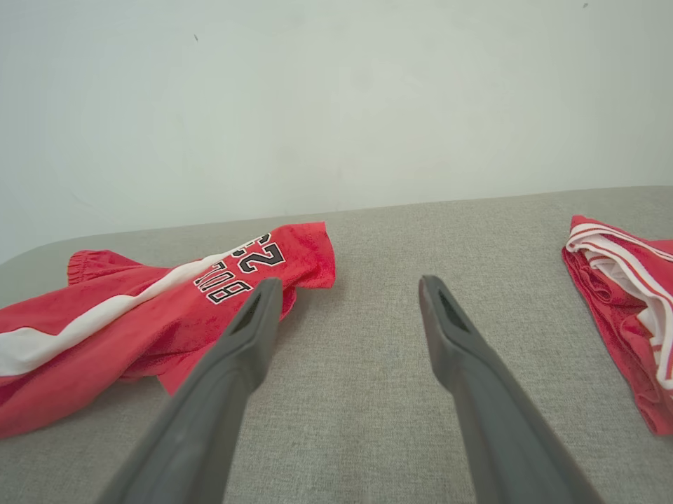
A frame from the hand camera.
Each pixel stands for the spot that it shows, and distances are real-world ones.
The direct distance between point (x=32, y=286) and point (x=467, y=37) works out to 66.1 centimetres.
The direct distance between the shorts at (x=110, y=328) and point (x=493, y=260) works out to 29.9 centimetres.
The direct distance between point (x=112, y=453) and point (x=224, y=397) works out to 20.7 centimetres.
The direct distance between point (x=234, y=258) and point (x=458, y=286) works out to 17.6 centimetres.
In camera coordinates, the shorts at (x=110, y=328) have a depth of 22.8 centimetres.
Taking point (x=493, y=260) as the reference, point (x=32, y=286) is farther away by 11.7 centimetres.
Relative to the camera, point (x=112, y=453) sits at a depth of 21.0 centimetres.
